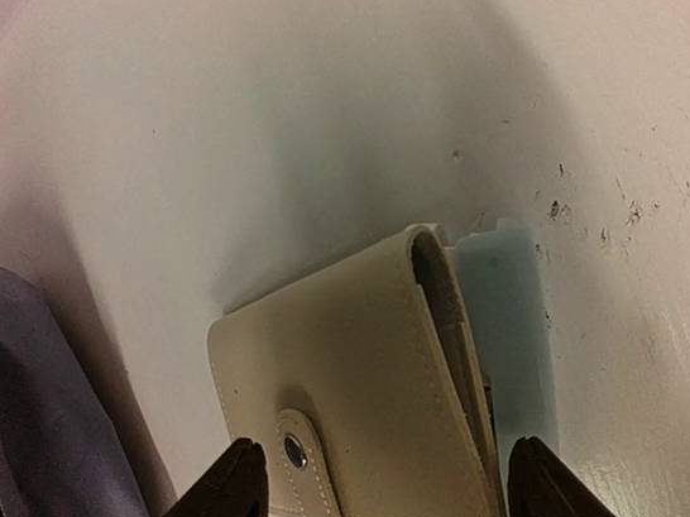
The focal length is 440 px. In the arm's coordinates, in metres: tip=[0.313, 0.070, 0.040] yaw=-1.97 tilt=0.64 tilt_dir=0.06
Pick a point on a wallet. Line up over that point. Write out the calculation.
Wallet: pixel (346, 372)
Going straight down, the gripper lands at: (404, 458)
Error right in the image ~ -0.013 m
Error up in the image ~ 0.021 m
Image right, in the arm's axes = (cos(yaw), sin(yaw)) = (cos(-1.97), sin(-1.97)) = (-0.389, -0.921)
Image up, in the arm's axes = (-sin(yaw), cos(yaw)) = (0.921, -0.389)
Move = error right * image right + error up * image up = -0.013 * (-0.389, -0.921) + 0.021 * (0.921, -0.389) = (0.024, 0.004) m
Target = tip + move = (0.313, 0.070) + (0.024, 0.004) = (0.337, 0.074) m
Distance to move = sqrt(0.024**2 + 0.004**2) = 0.024 m
Lined up to begin with (within 0.02 m)? 0.024 >= 0.02, so no
